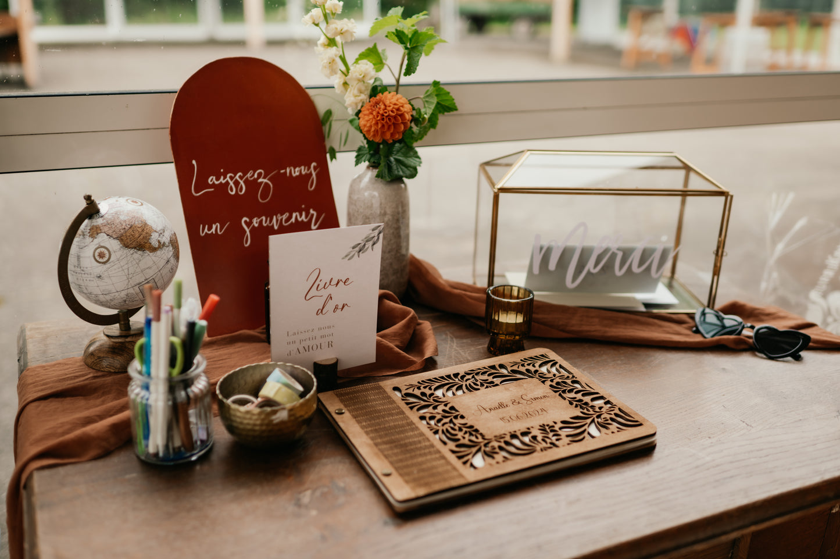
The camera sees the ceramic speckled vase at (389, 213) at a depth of 0.97 meters.
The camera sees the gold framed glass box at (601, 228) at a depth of 1.02 meters.
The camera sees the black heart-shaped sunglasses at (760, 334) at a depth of 0.95 meters.
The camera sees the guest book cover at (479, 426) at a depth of 0.78 meters.
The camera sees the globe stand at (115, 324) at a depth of 0.88 meters.
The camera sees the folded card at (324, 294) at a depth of 0.83 meters.
